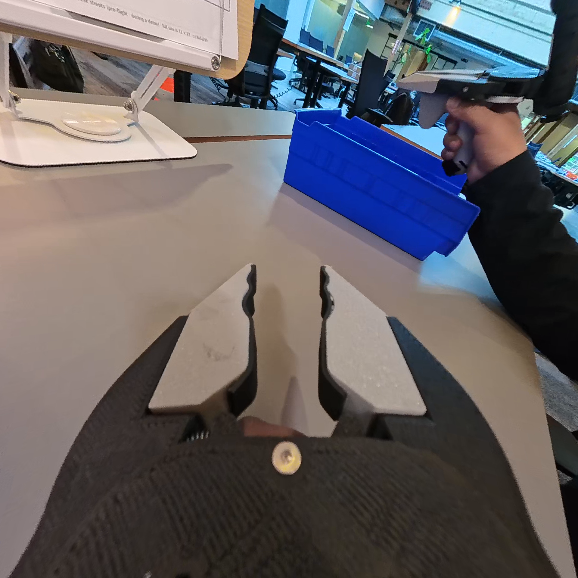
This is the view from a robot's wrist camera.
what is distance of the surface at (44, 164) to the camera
around 249 millimetres
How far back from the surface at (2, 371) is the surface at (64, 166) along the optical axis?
around 129 millimetres
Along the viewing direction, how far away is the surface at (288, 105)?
around 4423 millimetres
